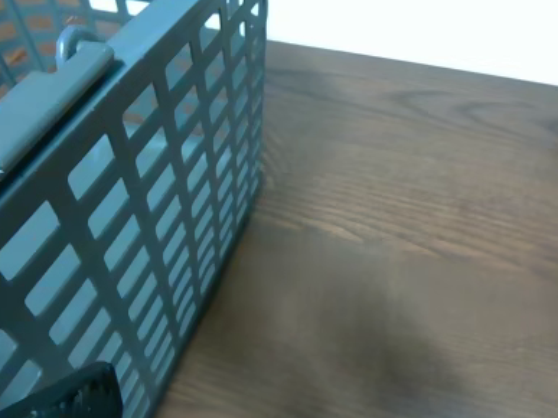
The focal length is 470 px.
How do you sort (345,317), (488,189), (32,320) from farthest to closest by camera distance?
1. (488,189)
2. (345,317)
3. (32,320)

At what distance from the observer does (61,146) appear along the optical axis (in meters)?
0.142

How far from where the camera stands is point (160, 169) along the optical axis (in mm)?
232

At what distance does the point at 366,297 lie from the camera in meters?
0.405

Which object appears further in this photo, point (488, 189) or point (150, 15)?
point (488, 189)

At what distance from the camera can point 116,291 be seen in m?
0.224

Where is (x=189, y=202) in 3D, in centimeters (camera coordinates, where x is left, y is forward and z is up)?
(5.1, 28.5, 0.4)

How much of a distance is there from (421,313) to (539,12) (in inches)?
17.16

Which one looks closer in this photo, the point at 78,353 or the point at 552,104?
the point at 78,353

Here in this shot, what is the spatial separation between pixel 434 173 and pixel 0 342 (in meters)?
0.440

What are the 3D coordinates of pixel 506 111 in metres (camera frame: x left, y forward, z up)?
(-0.295, 0.577, 0.127)

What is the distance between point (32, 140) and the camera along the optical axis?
0.128 m

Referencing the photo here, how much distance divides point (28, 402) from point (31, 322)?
9.4 centimetres

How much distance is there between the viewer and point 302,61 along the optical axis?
66.6cm

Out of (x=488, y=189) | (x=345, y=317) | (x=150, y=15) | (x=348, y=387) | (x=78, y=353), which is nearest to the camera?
(x=150, y=15)

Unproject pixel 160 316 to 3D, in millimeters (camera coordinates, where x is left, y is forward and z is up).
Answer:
(71, 296, -66)

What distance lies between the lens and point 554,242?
43.4cm

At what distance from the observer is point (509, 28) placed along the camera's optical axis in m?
0.587

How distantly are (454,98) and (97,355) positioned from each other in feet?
1.752

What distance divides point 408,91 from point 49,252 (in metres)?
0.539

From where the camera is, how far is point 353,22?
65.1 cm

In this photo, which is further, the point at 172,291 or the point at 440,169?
the point at 440,169

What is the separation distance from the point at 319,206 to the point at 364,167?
0.254 feet
